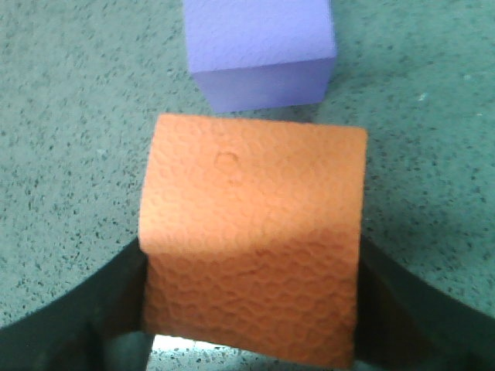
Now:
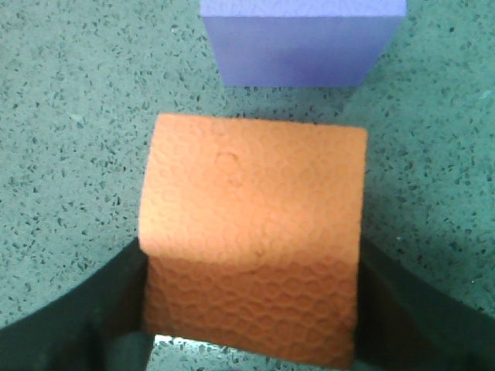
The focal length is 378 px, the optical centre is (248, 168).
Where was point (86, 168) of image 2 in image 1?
[113, 193]
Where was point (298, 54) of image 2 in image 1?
[267, 87]
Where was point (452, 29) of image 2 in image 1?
[391, 47]
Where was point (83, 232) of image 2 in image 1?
[117, 244]
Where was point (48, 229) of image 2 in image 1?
[88, 245]
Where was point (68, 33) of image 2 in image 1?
[85, 87]
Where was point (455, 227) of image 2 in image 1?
[411, 205]
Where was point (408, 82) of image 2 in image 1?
[361, 93]
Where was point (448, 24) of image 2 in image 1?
[387, 43]
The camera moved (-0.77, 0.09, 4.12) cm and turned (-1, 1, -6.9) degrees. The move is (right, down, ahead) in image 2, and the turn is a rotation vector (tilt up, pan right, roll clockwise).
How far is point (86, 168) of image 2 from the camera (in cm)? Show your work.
Match in image 1: (113, 193)
Lens distortion: small
Corrected for the turn = (113, 193) rotated by (1, -1, 6.9) degrees = (104, 170)
Disparity in x = 104 − 86 = 18 px
Pixels from centre = 104 − 248 = -144 px
Depth = (focal length × move right − pixels from centre × move ahead) / disparity = (378 × (-0.77) − (-144) × 4.12) / 18 = (-291.06 − (-593.28)) / 18 = 302.22 / 18 = 16.8 cm
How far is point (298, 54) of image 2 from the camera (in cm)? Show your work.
Match in image 1: (267, 87)
Lens distortion: small
Corrected for the turn = (267, 87) rotated by (1, -1, 6.9) degrees = (270, 83)
Disparity in y = 83 − 54 = 29 px
Pixels from centre = 83 − 168 = -85 px
Depth = (focal length × move down − pixels from centre × move ahead) / disparity = (378 × 0.09 − (-85) × 4.12) / 29 = (34.02 − (-350.2)) / 29 = 384.22 / 29 = 13.2 cm
